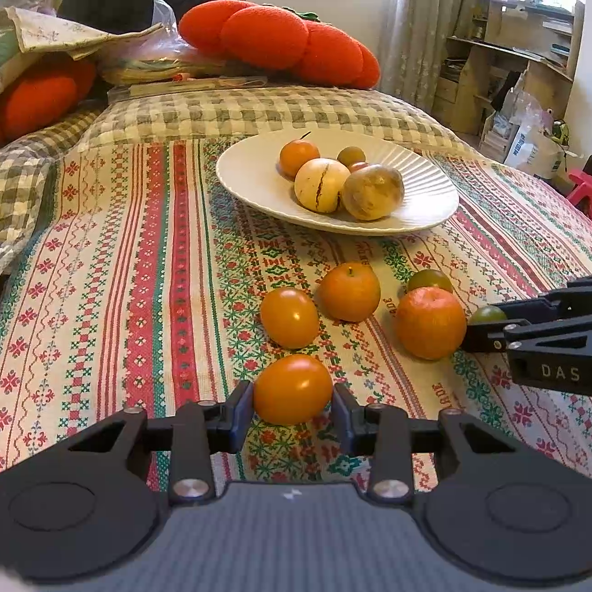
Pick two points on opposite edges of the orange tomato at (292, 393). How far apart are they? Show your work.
True size ≈ 3.1 cm
Edge pixels: (283, 357), (300, 423)
Size in pixels = √((300 - 283)² + (423 - 357)²) = 68 px
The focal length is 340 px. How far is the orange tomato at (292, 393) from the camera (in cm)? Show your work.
Depth = focal length · true size / size in pixels = 340 · 3.1 / 68 = 15.5 cm
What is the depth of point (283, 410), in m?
0.142
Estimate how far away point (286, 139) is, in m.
0.329
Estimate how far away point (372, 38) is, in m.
1.692
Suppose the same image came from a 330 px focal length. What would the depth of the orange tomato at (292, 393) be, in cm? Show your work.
Depth = focal length · true size / size in pixels = 330 · 3.1 / 68 = 15.0 cm
